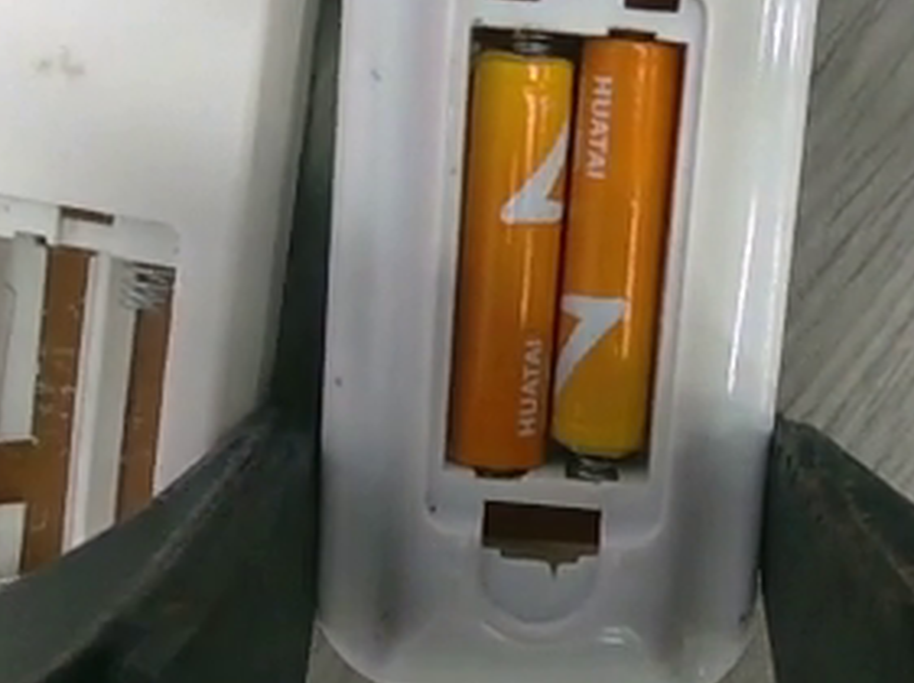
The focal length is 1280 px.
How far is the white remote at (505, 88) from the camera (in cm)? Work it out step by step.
Real size ≈ 4.6 cm
Opposite edges: (339, 78), (803, 108)
Apparent size = √((803 − 339)² + (108 − 78)²) = 465 px
Depth = focal length × real size ÷ apparent size = 1280 × 4.6 ÷ 465 = 12.7 cm
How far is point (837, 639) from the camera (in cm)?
11.8
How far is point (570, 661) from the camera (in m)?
0.13
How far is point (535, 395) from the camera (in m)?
0.13
